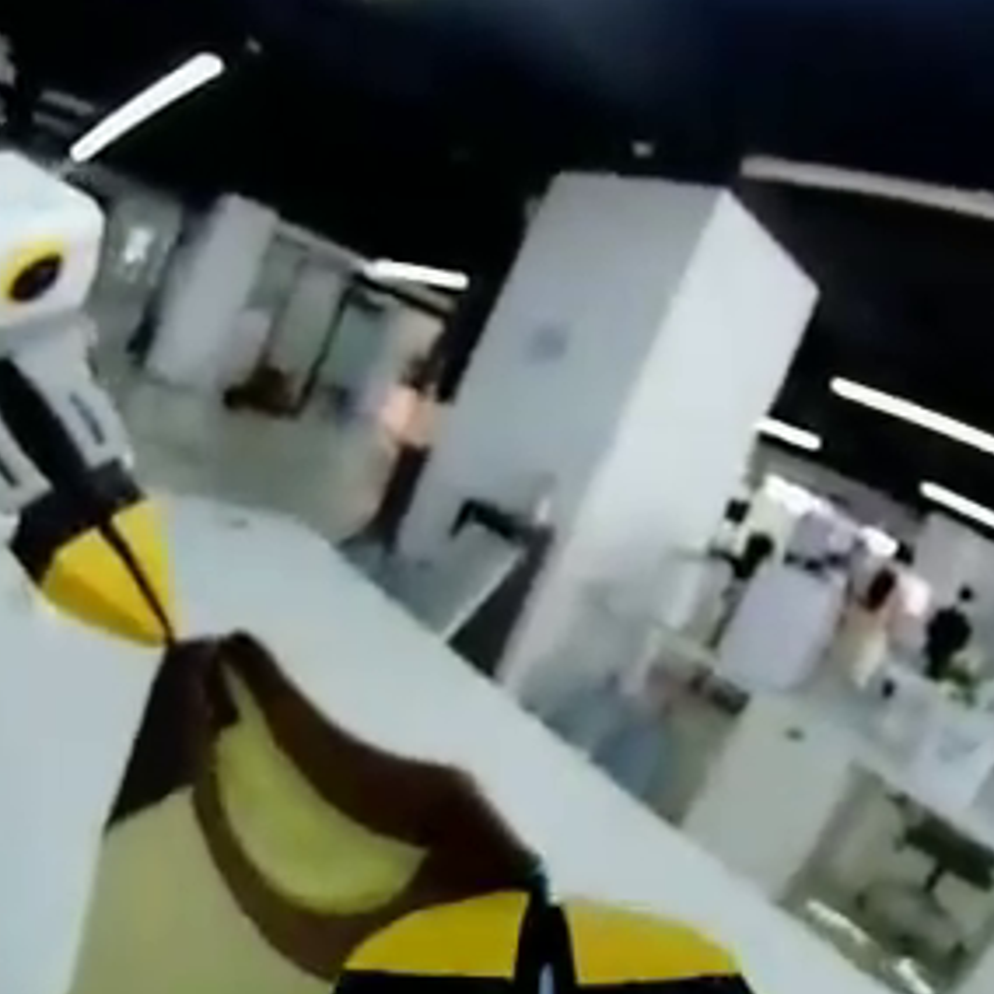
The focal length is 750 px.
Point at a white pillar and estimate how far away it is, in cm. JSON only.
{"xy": [649, 316], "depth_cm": 298.5}
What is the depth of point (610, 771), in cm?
287.1
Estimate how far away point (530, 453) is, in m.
3.29
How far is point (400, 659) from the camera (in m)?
1.42
